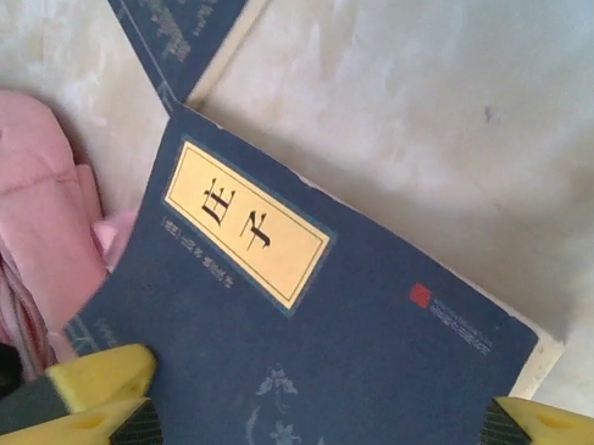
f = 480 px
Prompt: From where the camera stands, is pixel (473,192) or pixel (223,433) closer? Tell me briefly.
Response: The nearer one is pixel (473,192).

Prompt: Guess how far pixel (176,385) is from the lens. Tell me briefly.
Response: Depth: 19.6 centimeters.

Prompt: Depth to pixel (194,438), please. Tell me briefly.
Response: Somewhere near 18.4 centimeters.

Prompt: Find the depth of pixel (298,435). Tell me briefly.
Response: Somewhere near 15.9 centimeters.

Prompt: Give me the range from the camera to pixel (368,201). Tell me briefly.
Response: Around 17.5 centimeters.

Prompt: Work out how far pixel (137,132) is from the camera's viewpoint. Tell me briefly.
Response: Depth: 27.3 centimeters.

